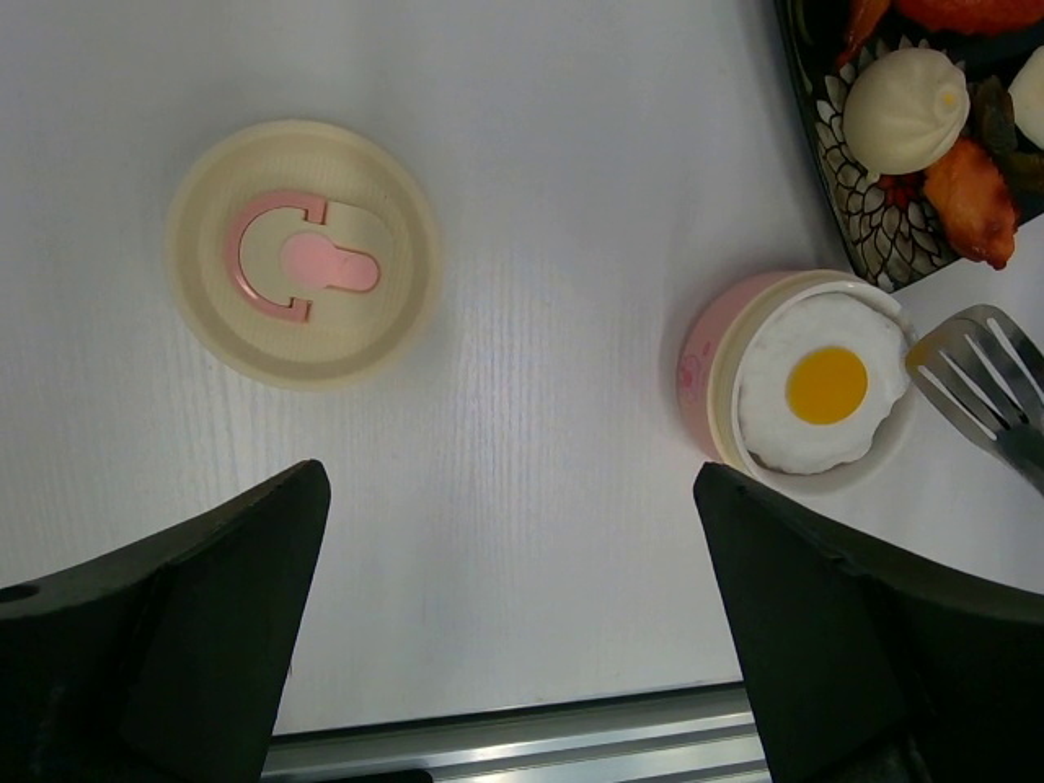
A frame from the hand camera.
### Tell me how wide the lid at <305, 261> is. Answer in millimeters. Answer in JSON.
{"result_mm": 110}

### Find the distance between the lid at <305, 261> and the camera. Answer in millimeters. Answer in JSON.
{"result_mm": 274}

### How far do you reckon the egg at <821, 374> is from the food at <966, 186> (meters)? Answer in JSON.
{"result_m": 0.132}

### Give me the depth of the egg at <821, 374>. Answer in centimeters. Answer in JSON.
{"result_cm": 30.6}

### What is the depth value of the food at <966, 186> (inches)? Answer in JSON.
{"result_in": 12.8}

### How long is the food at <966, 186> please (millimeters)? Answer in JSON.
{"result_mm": 67}

